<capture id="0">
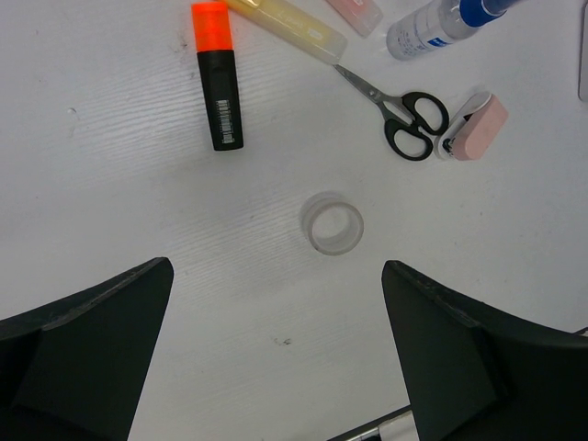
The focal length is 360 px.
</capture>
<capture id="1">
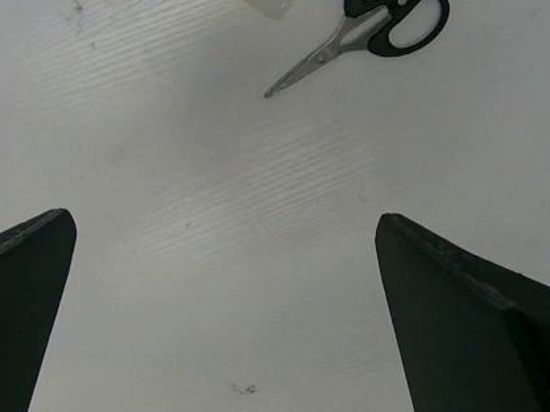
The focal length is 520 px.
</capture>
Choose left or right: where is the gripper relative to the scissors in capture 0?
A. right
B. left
B
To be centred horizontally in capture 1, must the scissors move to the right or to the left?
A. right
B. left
B
